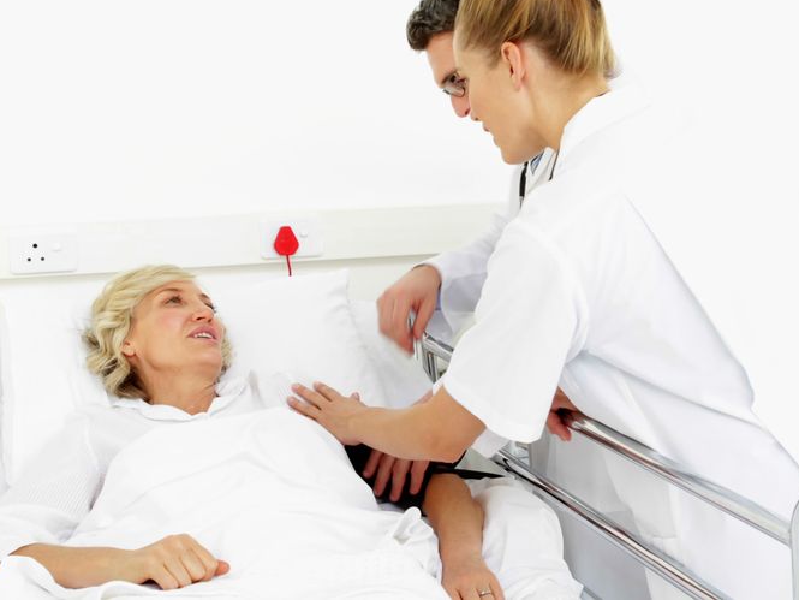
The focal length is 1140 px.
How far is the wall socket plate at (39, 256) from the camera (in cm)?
241.4
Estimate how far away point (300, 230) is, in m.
2.555
